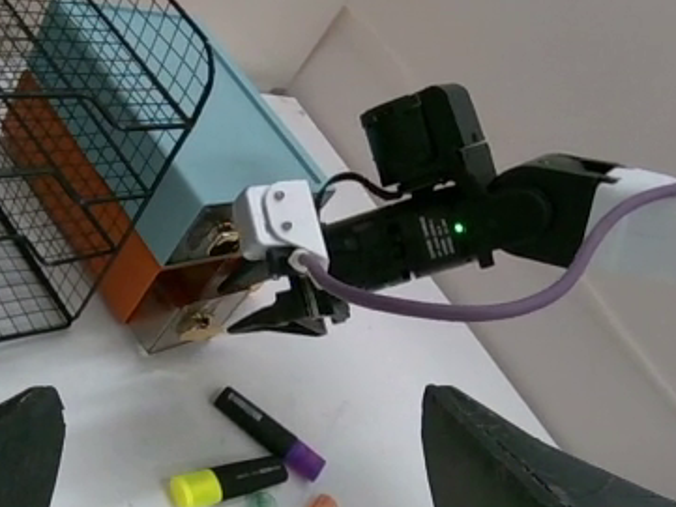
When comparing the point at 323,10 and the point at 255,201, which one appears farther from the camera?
the point at 323,10

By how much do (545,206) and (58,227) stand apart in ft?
1.31

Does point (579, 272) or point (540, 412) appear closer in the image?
point (579, 272)

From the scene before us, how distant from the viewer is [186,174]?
0.53 m

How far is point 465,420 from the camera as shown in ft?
0.39

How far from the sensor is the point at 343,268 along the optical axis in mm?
508

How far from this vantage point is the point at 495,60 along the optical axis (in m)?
0.91

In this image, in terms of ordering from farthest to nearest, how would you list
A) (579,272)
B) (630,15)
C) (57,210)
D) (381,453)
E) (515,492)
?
(630,15) > (381,453) > (57,210) > (579,272) > (515,492)

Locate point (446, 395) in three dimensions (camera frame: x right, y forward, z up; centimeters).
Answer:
(1.9, 13.3, -2.6)

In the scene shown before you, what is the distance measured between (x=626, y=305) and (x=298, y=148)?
41.8 centimetres

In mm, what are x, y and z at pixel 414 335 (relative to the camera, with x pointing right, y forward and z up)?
(86, 843, -95)

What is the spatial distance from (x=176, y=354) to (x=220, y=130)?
0.19 m

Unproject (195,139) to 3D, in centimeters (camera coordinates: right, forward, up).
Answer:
(-11.0, 56.8, 8.8)

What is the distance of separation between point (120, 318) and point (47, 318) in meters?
0.06

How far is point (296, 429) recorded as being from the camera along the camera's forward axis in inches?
24.80

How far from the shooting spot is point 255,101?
664 mm

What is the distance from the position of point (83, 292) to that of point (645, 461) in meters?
0.63

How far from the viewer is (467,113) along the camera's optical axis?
1.649 ft

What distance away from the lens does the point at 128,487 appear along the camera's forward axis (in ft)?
1.61

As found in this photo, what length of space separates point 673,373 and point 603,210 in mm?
443

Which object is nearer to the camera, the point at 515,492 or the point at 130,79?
the point at 515,492

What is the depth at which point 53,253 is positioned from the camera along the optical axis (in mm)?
597

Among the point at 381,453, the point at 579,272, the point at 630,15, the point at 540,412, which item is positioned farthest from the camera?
the point at 540,412
